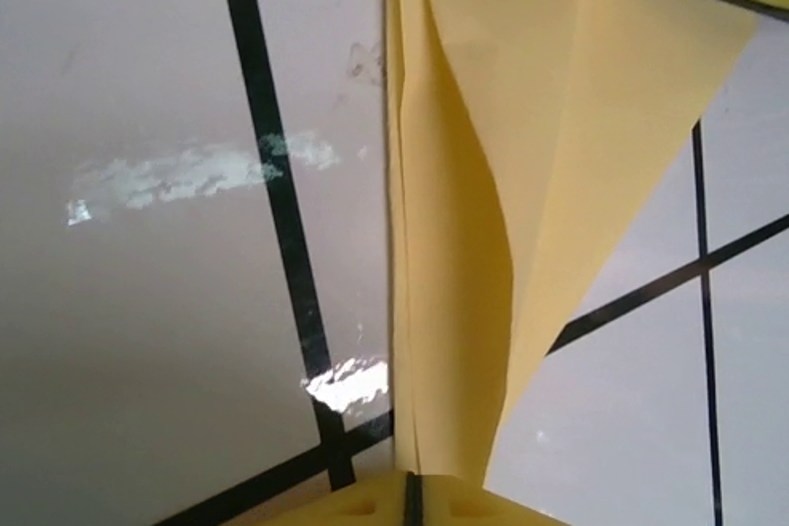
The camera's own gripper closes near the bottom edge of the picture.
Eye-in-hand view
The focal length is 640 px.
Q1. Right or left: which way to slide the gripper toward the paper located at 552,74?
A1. right

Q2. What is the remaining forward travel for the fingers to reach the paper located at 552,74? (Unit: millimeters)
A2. 43 millimeters

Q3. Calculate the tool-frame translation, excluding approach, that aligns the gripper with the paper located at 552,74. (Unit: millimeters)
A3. 24 millimeters to the right, then 55 millimeters up

